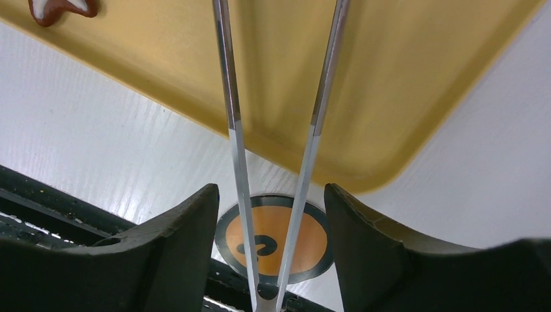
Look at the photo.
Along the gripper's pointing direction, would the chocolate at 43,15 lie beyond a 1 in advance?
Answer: Yes.
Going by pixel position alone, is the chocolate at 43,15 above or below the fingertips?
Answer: The chocolate at 43,15 appears above the fingertips in the frame.
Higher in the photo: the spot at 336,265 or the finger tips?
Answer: In the photo, the finger tips appear higher than the spot at 336,265.
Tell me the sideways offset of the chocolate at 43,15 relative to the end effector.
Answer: 11.9 cm to the left to line up with the chocolate at 43,15.
